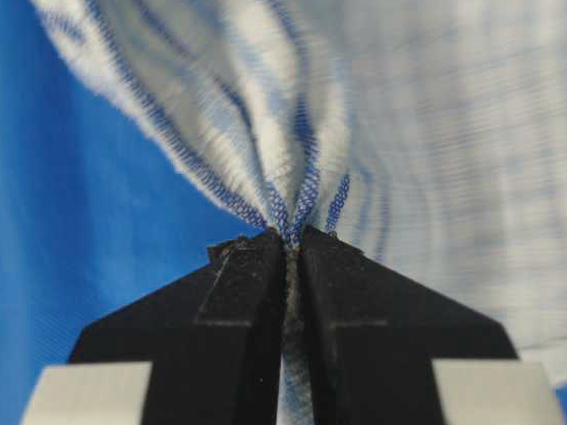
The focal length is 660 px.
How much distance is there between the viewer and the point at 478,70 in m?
0.23

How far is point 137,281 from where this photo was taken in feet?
0.79

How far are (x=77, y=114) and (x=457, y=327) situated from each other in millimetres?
190

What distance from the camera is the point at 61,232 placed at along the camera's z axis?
0.794 ft

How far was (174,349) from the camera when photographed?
0.264 feet

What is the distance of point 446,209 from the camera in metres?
0.24

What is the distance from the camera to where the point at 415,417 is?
7.8cm

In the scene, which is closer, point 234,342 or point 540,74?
point 234,342

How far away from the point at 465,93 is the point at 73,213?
0.15 metres

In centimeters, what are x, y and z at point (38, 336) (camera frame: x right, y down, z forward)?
(-8.9, 4.5, 24.2)

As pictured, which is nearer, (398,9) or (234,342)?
(234,342)

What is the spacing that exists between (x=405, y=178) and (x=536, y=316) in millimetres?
69

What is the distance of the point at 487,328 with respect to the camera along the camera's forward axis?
0.286ft

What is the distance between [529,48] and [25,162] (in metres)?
0.19

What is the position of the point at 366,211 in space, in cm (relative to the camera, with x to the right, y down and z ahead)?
(2.9, 0.0, 23.0)

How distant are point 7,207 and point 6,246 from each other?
14 mm

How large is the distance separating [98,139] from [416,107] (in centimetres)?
11.6

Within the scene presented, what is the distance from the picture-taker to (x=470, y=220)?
0.24 metres

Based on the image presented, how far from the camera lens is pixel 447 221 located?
0.779 ft

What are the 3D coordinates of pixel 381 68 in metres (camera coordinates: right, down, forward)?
(0.034, -0.050, 0.230)

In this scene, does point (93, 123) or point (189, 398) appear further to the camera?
point (93, 123)
